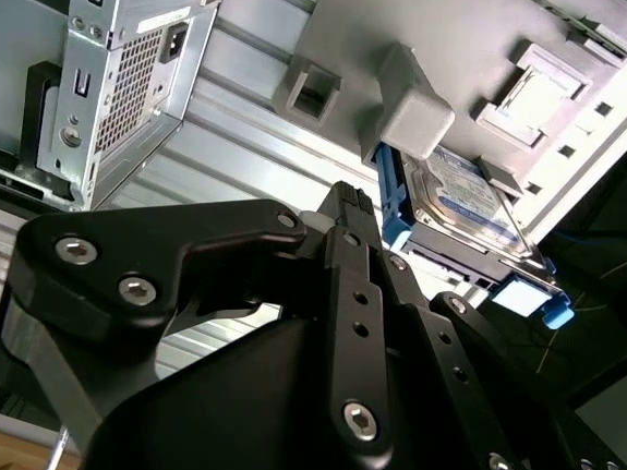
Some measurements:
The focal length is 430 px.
The spot at (593, 140) is at a depth of 348 millimeters.
Judging by eye, the disk located at (458, 199) is 270 millimeters from the camera.
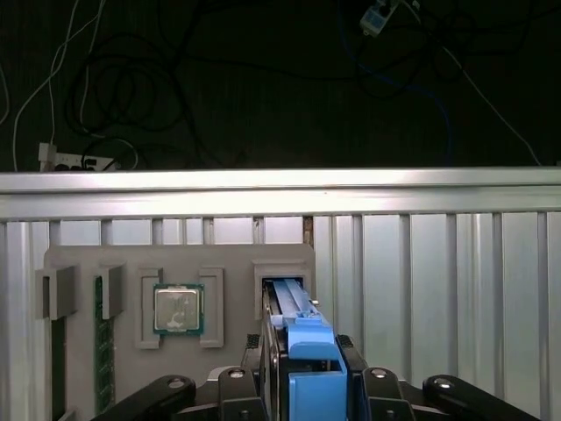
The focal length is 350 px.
The spot at (319, 122) is at a depth of 1110 millimeters.
Judging by eye, the disk located at (302, 324) is 139 millimeters from the camera.
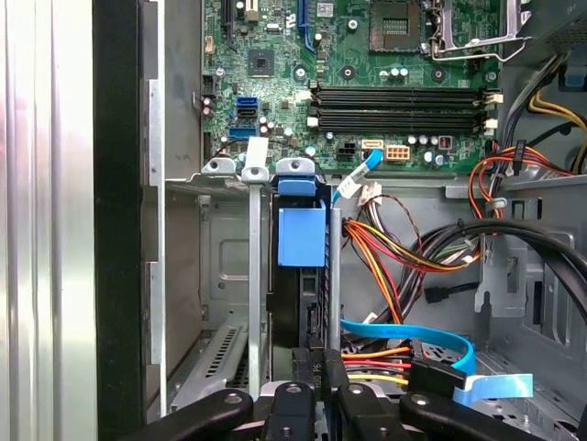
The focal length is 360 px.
The disk located at (300, 276) is at a depth of 170 millimeters.
Judging by eye, the spot at (32, 74) is 320 millimeters from the camera.
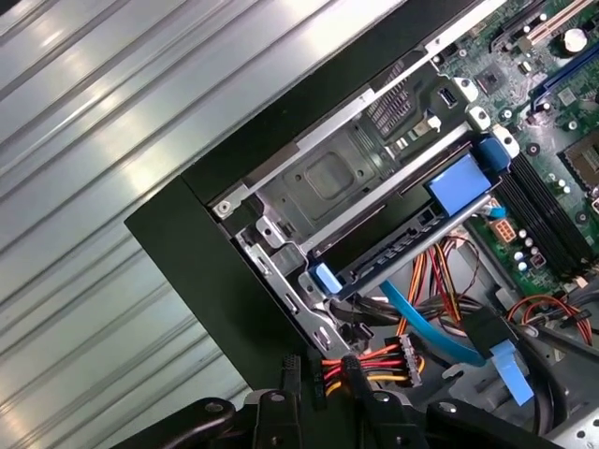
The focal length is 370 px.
The disk located at (393, 244) is at a depth of 194 millimeters.
Judging by eye, the spot at (566, 106) is 328 millimeters from the camera.
